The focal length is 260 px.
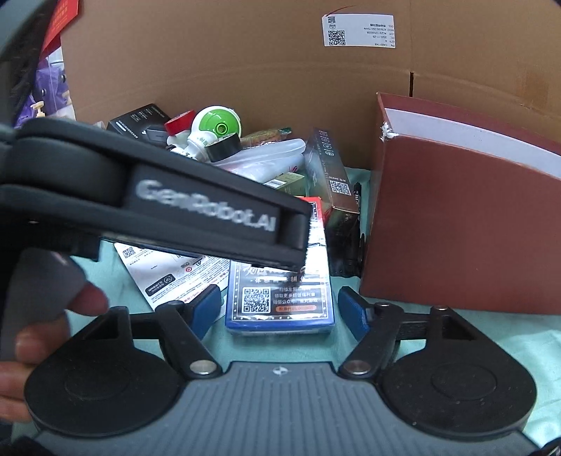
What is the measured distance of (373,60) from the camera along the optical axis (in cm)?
23.2

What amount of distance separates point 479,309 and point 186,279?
0.210 metres

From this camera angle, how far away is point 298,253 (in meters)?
0.063

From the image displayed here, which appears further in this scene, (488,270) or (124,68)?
(124,68)

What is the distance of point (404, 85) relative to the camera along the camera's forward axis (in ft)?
0.777

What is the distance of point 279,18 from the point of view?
0.231m

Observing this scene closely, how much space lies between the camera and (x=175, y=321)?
0.079 meters

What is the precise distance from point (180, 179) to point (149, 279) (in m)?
0.158

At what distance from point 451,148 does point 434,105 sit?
188 mm

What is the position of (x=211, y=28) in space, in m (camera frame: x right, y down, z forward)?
(-0.090, -0.259, 0.258)

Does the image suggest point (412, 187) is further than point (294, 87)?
No

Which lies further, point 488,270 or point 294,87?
point 294,87

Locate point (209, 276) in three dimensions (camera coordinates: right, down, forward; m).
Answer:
(-0.051, 0.033, 0.178)

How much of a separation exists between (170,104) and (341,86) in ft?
0.839

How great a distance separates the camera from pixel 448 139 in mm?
236

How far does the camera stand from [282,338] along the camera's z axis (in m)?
0.142

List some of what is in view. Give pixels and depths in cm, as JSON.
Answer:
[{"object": "card box", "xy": [280, 298], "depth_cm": 14.0}]

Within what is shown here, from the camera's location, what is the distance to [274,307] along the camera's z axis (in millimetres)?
138
